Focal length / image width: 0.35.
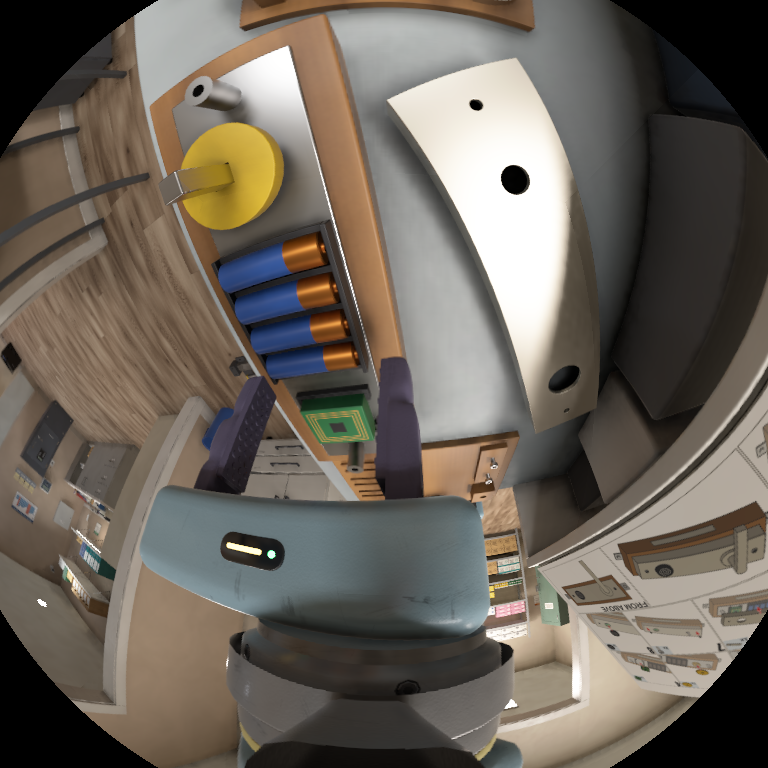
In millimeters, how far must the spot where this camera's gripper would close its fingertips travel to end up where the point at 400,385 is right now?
21

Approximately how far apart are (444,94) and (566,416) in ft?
0.818

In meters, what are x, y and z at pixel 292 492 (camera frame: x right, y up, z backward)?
(-0.524, -0.621, -1.391)

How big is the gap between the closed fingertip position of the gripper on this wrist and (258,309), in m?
0.063

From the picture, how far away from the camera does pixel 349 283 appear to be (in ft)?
0.378

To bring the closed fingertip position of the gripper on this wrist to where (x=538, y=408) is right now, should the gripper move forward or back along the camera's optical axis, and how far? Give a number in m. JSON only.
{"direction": "forward", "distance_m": 0.077}

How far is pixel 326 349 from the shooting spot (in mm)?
130

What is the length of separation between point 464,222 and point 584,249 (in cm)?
7.2

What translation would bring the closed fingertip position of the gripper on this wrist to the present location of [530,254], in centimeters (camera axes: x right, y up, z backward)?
(7.6, 6.1, 0.6)

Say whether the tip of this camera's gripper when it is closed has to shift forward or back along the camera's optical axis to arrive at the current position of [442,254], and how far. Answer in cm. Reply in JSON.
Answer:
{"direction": "forward", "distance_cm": 2.5}

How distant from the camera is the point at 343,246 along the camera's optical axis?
10.6 cm

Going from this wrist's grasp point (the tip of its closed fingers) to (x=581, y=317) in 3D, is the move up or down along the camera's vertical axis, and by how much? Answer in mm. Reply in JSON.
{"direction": "up", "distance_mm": 37}

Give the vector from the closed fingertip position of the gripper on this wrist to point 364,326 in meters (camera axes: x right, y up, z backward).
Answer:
(-0.009, 0.024, -0.015)

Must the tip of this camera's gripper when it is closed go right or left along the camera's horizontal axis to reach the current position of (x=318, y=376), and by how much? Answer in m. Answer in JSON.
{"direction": "left", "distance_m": 0.038}

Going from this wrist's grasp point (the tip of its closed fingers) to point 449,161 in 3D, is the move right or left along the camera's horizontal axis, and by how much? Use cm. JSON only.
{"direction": "right", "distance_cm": 2.9}

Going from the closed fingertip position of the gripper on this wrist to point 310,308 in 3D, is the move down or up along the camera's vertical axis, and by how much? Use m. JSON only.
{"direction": "up", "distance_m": 0.028}

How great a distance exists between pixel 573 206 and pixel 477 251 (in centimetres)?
6.1

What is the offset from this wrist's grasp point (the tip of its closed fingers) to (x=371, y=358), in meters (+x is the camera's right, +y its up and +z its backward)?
(-0.006, 0.009, -0.027)

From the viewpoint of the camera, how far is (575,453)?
1.011 ft

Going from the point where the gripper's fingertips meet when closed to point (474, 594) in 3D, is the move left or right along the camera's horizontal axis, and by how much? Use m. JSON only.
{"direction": "right", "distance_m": 0.018}
